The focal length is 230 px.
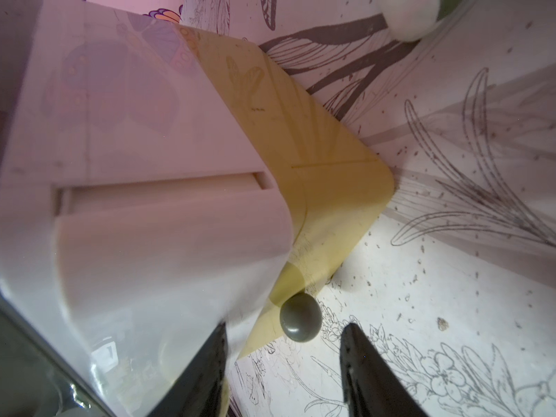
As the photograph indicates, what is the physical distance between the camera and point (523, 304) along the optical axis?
0.292ft

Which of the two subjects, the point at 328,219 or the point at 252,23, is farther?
the point at 252,23

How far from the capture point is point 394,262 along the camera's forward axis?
133mm

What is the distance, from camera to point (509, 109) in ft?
0.276

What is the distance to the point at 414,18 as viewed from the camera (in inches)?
3.90

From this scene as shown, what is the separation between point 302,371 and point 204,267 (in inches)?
8.82

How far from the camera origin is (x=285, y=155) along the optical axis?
0.102 m

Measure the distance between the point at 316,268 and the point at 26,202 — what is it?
12.3cm

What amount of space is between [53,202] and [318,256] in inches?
4.22

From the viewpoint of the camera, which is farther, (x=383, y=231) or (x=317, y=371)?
(x=317, y=371)

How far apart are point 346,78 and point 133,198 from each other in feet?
0.442

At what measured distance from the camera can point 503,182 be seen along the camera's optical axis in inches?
3.50

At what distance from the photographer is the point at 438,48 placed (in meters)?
0.100

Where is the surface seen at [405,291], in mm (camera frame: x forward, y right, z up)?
(130, 72, -44)

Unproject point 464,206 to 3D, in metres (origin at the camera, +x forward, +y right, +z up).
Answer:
(0.101, 0.083, 0.001)

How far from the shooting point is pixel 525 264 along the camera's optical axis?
0.087m

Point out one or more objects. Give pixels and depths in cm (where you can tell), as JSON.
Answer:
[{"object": "white drawer", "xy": [138, 234], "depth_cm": 6.1}, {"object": "dark knob", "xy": [300, 317], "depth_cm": 14.9}, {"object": "yellow bottom drawer", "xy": [319, 144]}]

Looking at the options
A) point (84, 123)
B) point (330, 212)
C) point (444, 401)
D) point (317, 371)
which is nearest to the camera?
point (84, 123)
